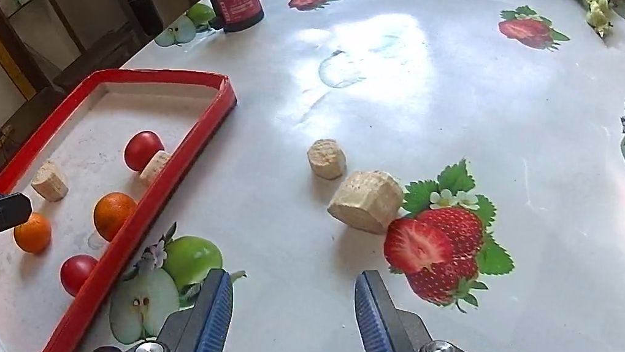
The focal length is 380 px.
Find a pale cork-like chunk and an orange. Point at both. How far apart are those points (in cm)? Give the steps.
Pale cork-like chunk: at (367, 201), depth ≈ 19.6 cm
Orange: at (115, 206), depth ≈ 24.0 cm
Offset in the image plane ≈ 16.1 cm
Depth offset = 24.0 − 19.6 = 4.4 cm
Straight-line distance = √(offset in the image plane² + depth offset²) = √(16.1² + 4.4²) = 16.7 cm
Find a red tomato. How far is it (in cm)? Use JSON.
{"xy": [146, 143], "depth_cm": 28.8}
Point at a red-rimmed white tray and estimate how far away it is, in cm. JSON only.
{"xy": [6, 298], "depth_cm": 24.5}
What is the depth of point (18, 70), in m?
1.62
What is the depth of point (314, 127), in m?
0.29
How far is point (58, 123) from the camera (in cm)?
36.5
